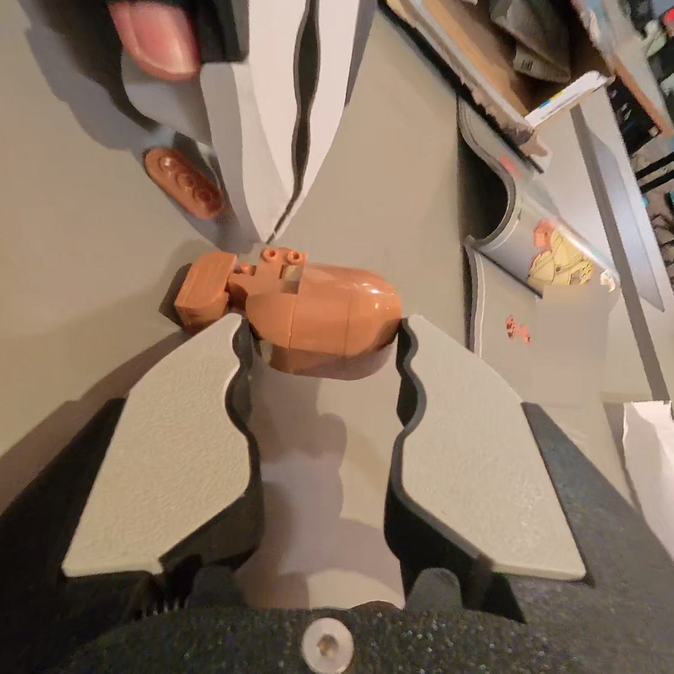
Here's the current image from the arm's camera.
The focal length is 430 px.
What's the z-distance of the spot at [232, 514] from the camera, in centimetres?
about 6.8 centimetres
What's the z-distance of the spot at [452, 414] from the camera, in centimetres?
about 8.9 centimetres
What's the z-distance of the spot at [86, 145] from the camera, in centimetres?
about 14.6 centimetres
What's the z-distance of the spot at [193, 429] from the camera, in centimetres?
about 8.3 centimetres
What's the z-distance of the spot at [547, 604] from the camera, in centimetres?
about 5.8 centimetres
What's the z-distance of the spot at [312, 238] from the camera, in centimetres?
about 20.0 centimetres
